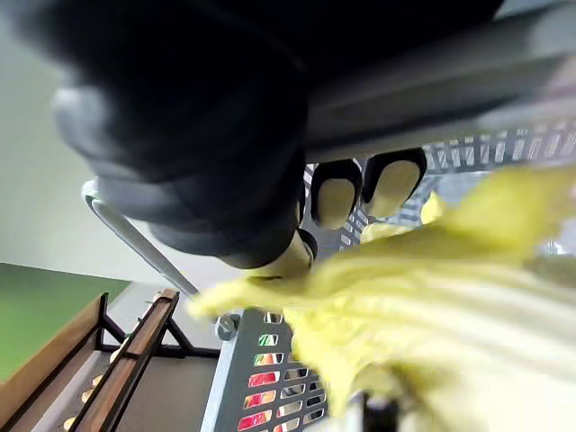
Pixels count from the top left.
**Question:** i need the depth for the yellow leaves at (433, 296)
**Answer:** Depth: 10.3 centimetres.

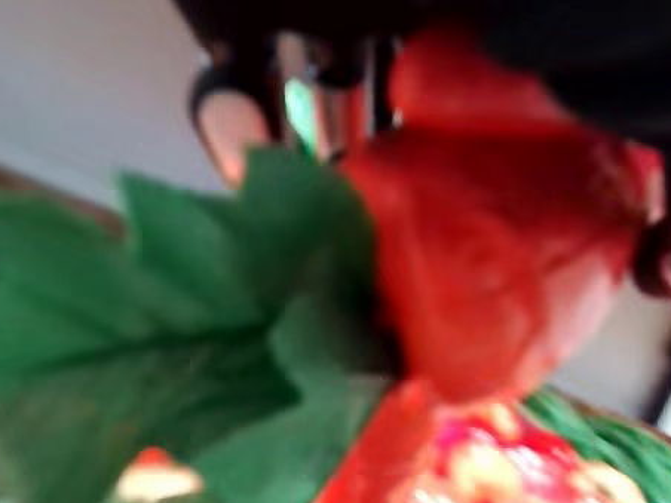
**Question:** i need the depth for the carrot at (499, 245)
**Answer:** Depth: 6.8 centimetres.

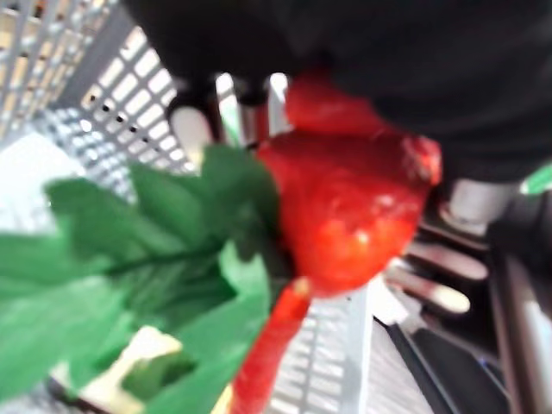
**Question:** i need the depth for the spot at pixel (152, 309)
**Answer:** Depth: 7.7 centimetres.

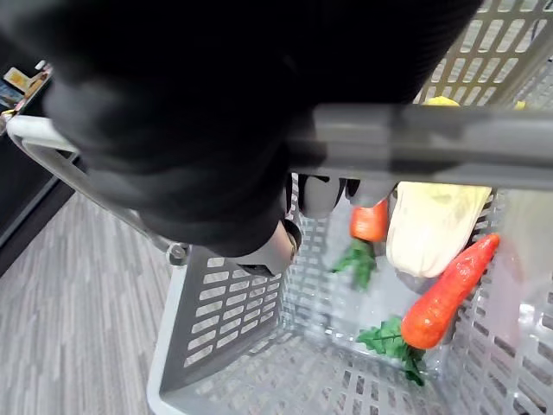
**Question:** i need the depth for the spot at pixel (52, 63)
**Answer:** Depth: 3.9 centimetres.

